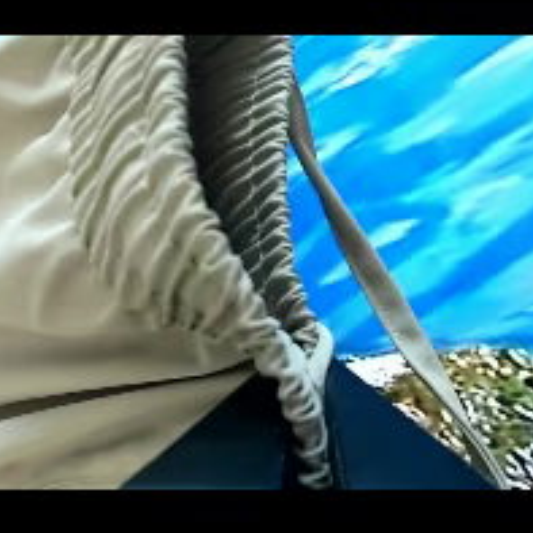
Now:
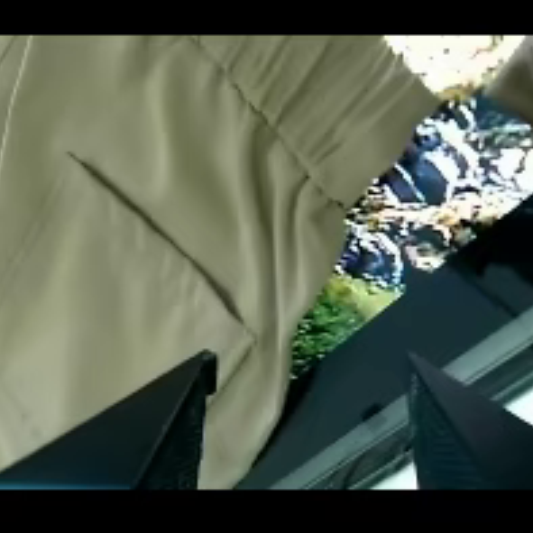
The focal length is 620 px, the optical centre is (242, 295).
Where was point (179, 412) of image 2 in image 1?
on the gripper
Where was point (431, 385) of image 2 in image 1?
on the gripper
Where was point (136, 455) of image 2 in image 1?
on the gripper
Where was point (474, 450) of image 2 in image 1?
on the gripper
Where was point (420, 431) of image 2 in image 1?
on the gripper
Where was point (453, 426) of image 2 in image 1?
on the gripper
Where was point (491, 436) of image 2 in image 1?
on the gripper
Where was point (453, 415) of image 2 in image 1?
on the gripper
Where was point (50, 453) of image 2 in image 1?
on the gripper
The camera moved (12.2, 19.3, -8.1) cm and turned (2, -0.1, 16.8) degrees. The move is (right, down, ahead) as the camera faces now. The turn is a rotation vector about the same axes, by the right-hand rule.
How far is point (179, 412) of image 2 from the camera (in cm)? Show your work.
Same point in image 1: it moves with the camera, so can't triangulate
Estimated depth ~ 13.2 cm
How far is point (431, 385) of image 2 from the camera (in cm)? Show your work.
Same point in image 1: it moves with the camera, so can't triangulate
Estimated depth ~ 13.9 cm
